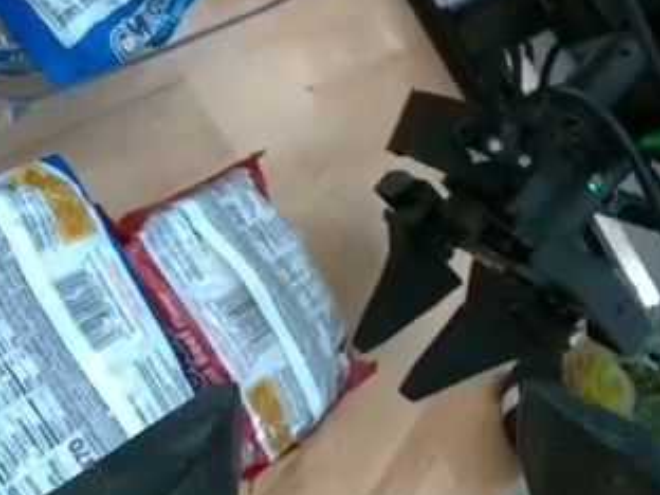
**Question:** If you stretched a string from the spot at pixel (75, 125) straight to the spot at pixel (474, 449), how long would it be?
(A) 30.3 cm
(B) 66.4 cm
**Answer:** (A)

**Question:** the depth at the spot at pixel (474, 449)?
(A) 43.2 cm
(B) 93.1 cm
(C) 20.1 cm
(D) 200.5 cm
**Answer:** (A)

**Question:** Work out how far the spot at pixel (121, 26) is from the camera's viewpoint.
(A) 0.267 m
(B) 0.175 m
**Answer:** (A)

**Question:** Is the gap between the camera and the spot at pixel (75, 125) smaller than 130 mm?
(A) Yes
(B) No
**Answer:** (B)

